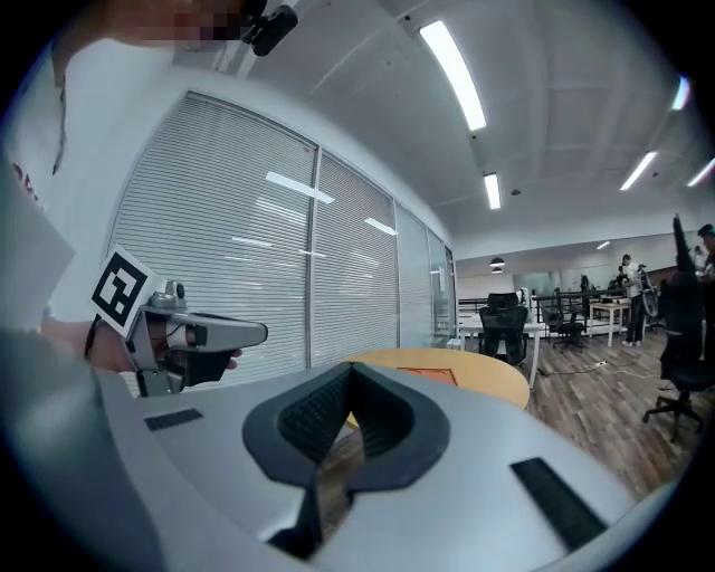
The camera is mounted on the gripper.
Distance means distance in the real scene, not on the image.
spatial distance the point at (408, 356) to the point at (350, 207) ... 129 cm
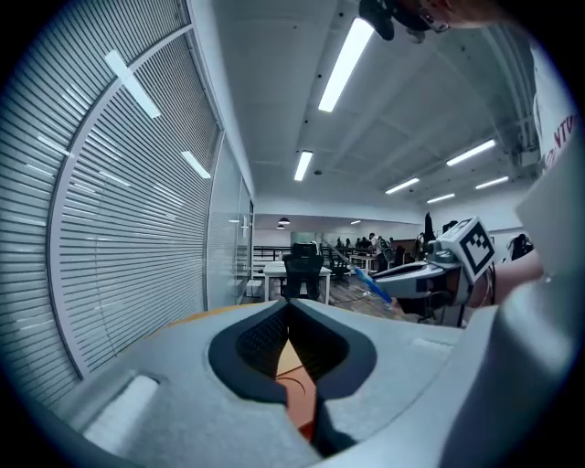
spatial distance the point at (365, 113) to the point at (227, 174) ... 292 cm
